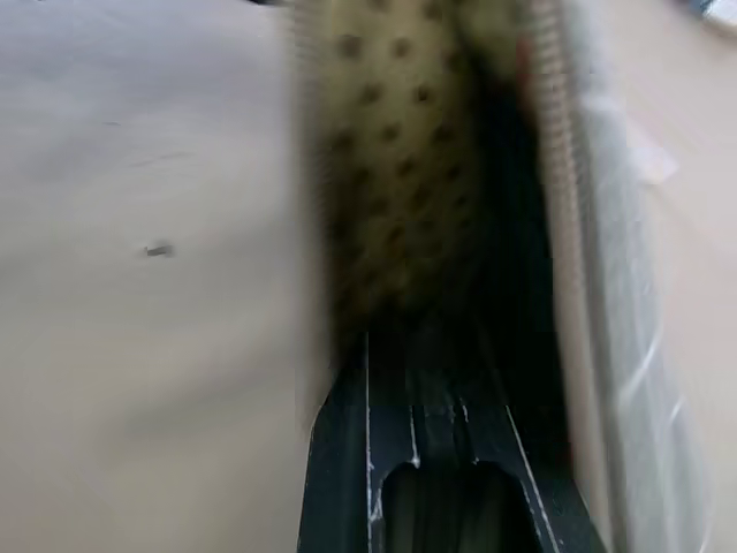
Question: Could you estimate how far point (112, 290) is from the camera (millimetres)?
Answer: 135 millimetres

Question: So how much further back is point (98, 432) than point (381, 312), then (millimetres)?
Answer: 32 millimetres

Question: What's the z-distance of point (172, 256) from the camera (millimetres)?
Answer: 144 millimetres

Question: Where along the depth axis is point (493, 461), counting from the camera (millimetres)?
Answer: 57 millimetres

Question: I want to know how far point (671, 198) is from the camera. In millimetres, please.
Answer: 230 millimetres

